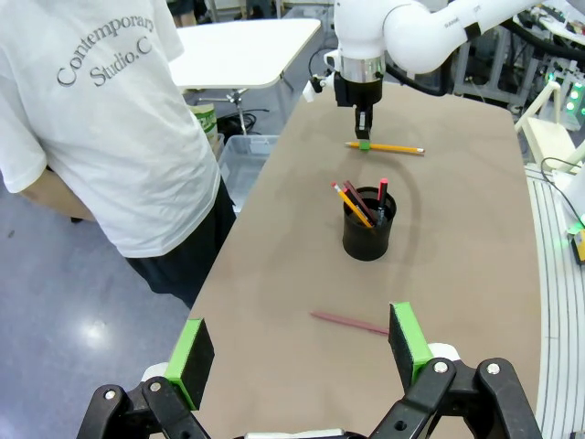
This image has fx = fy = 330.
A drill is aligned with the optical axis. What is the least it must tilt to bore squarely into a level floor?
37°.

